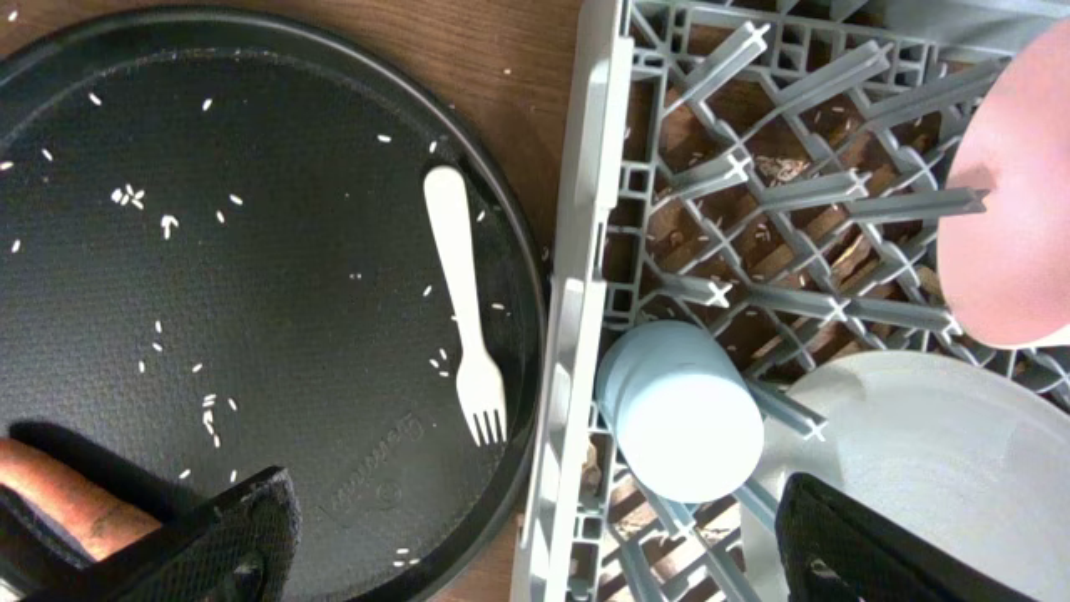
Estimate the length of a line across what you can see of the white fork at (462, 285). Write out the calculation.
Actual span ≈ 16.2 cm
Edges: (443, 165), (489, 443)
Apparent span = √((489 − 443)² + (443 − 165)²) = 282 px
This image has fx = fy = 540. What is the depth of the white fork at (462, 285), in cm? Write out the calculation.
Distance from the camera = focal length × actual span / apparent span = 540 × 16.2 / 282 = 31.0 cm
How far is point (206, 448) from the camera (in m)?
0.314
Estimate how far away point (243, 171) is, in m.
0.301
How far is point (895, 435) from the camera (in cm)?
26.5
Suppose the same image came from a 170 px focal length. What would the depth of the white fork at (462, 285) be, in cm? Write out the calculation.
Distance from the camera = focal length × actual span / apparent span = 170 × 16.2 / 282 = 9.8 cm
